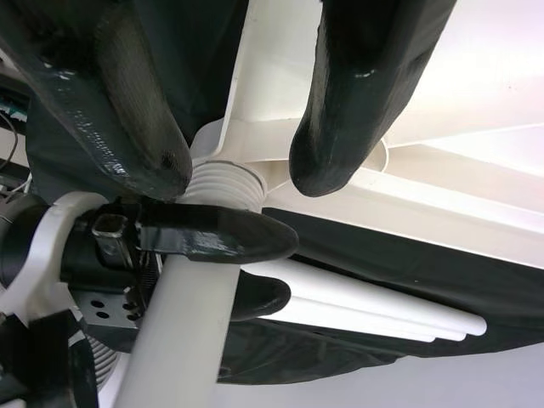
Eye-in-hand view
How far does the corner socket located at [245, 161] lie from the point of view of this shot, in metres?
0.179 meters.
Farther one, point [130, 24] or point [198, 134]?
Point [198, 134].
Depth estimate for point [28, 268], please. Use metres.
0.135 meters.
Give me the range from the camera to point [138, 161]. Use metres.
0.072 meters.
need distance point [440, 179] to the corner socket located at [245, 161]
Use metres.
0.122 meters.
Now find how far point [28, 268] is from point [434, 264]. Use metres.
0.328 meters.
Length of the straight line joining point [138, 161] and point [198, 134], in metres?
0.134 meters.
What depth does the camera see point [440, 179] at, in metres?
0.213 meters.
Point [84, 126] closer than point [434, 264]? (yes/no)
Yes.
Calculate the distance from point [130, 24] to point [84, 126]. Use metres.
0.022 meters.
